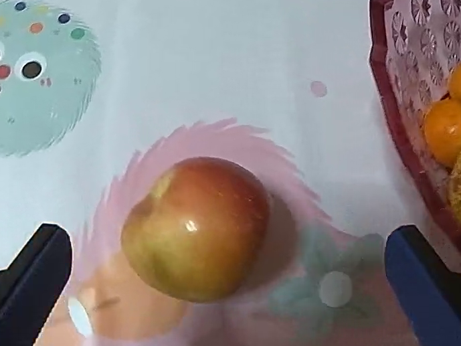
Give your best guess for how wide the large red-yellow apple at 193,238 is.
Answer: About 5.4 cm
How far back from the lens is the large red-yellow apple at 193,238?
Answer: About 15.9 cm
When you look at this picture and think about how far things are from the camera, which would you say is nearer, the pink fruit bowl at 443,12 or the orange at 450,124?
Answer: The orange
